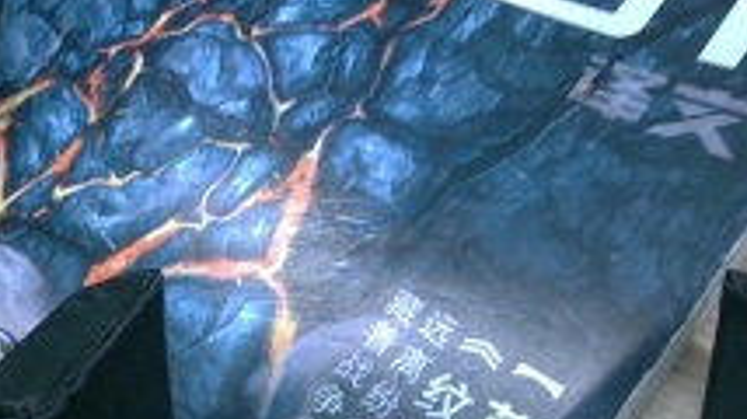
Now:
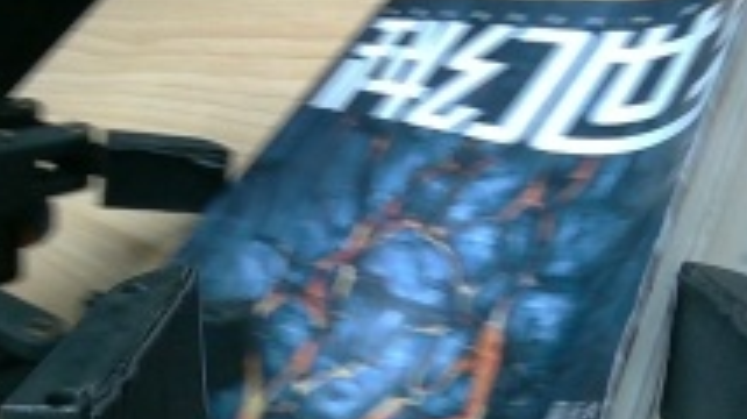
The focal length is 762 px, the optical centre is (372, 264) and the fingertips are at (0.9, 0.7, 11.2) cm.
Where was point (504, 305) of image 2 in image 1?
[323, 133]
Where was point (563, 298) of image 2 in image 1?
[403, 152]
